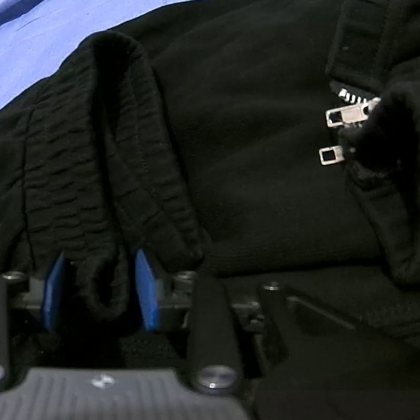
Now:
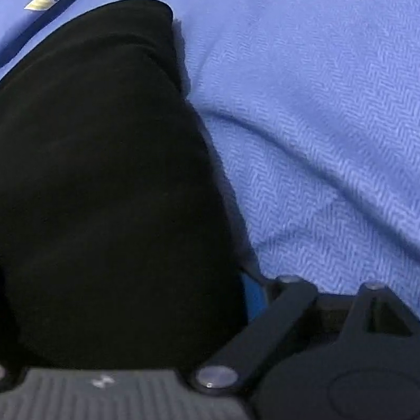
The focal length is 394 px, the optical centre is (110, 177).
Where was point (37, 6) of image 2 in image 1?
out of view
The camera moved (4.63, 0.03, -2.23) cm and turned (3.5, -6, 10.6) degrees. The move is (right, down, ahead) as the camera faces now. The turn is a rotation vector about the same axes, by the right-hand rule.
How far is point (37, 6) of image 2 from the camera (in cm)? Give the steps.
In image 1: out of view, so can't triangulate
Depth by eye ≈ 55.8 cm
